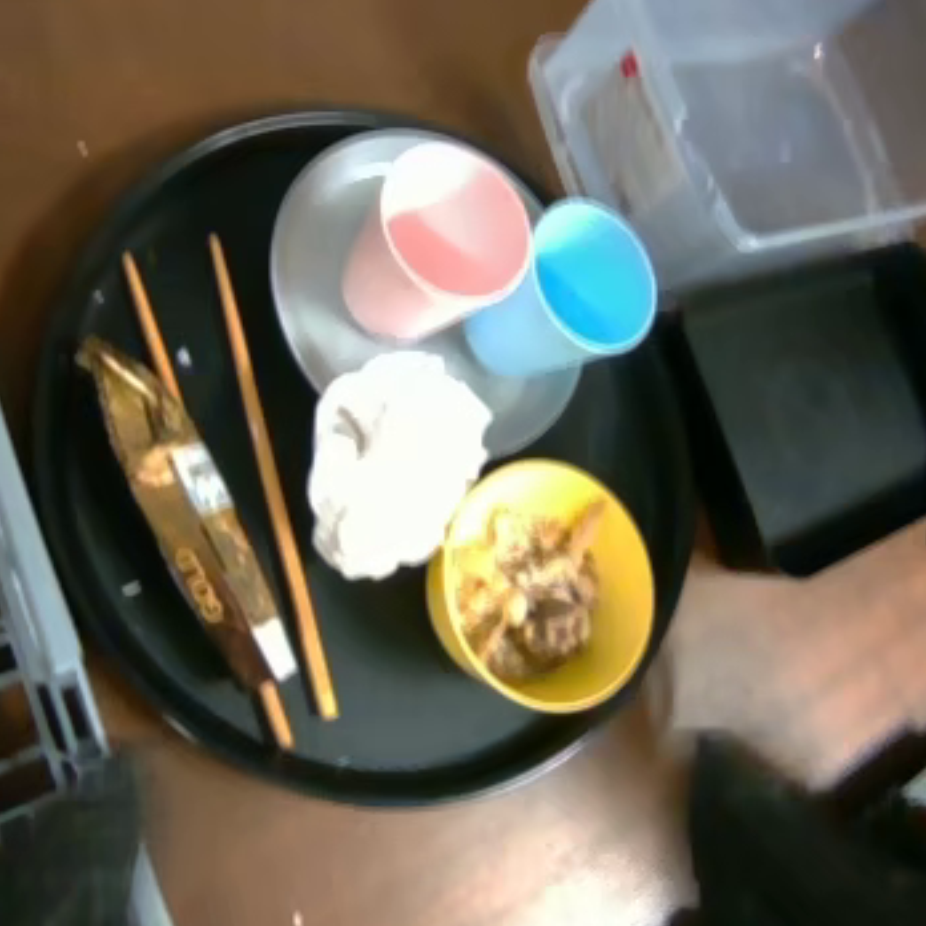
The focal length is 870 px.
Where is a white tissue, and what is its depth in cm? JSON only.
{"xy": [403, 419], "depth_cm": 40.1}
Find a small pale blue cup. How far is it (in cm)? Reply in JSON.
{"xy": [605, 275], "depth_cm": 44.8}
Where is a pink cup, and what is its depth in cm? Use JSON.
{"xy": [437, 259], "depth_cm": 41.4}
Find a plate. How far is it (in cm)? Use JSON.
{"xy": [432, 741], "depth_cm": 42.7}
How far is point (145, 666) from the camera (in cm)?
37.1
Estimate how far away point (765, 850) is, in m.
0.075
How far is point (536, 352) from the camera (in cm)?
43.6
